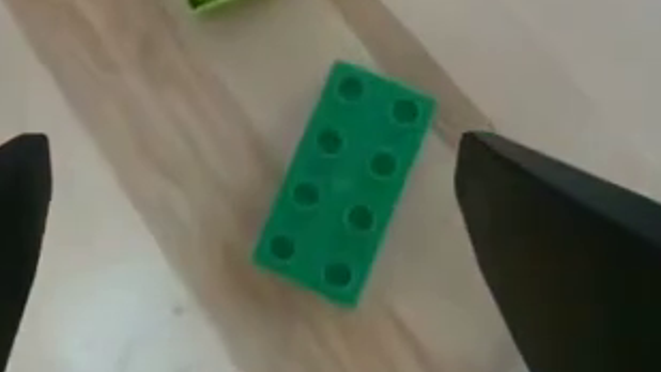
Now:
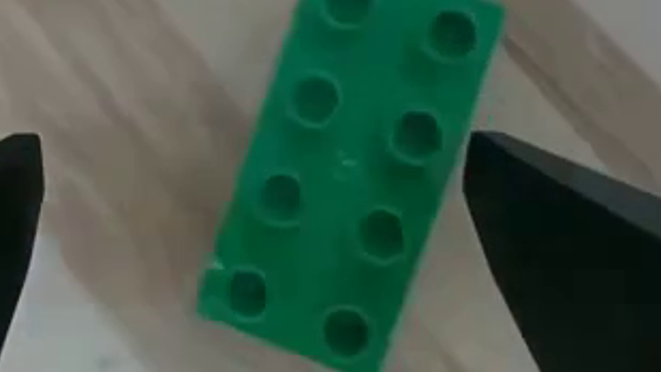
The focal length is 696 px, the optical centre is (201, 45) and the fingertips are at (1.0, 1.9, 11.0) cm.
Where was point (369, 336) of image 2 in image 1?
[352, 276]
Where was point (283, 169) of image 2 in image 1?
[309, 179]
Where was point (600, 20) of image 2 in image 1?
[484, 112]
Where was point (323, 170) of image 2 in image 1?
[331, 181]
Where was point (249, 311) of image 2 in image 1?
[283, 257]
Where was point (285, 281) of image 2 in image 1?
[305, 241]
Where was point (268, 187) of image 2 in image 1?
[299, 188]
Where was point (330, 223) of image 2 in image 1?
[333, 210]
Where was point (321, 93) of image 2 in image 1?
[333, 138]
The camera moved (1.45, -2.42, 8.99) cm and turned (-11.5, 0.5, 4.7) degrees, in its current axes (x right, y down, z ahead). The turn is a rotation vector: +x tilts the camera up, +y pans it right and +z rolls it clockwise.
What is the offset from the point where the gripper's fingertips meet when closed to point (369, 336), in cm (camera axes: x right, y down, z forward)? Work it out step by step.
Same point in image 1: (352, 276)
Lens distortion: small
With the camera's turn undone = (352, 276) rotated by (11.5, -0.5, -4.7) degrees = (351, 117)
Disparity in y = 117 - 336 = -219 px
Pixels from centre = 117 - 45 = 72 px
Depth = (focal length · move down - pixels from centre · move ahead) / disparity = (696 · (-2.42) - 72 · 8.99) / (-219) = (-1684.32 - 647.28) / (-219) = -2331.6 / (-219) = 10.6 cm
Right of the camera = (x - centre x) · depth / focal length = (369 - 201) · 10.6 / 696 = 2.6 cm
Down from the camera = (y - centre y) · depth / focal length = (336 - 45) · 10.6 / 696 = 4.4 cm
Offset = (right, down, depth) - fingertips = (2.6, 4.4, 10.6) - (1.0, 1.9, 11.0) = (1.6, 2.5, -0.4) cm
Is that point where the fingertips would close? no
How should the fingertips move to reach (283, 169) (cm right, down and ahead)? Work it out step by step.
Same point in image 1: (309, 179)
Lens distortion: small
With the camera's turn undone = (309, 179) rotated by (11.5, -0.5, -4.7) degrees = (306, 29)
Disparity in y = 29 - 169 = -140 px
Pixels from centre = 29 - 45 = -16 px
Depth = (focal length · move down - pixels from centre · move ahead) / disparity = (696 · (-2.42) - (-16) · 8.99) / (-140) = (-1684.32 - (-143.84)) / (-140) = -1540.48 / (-140) = 11.0 cm
Right of the camera = (x - centre x) · depth / focal length = (283 - 201) · 11.0 / 696 = 1.3 cm
Down from the camera = (y - centre y) · depth / focal length = (169 - 45) · 11.0 / 696 = 2.0 cm
Offset = (right, down, depth) - fingertips = (1.3, 2.0, 11.0) - (1.0, 1.9, 11.0) = (0.3, 0.1, 0.0) cm
Is that point where the fingertips would close? yes
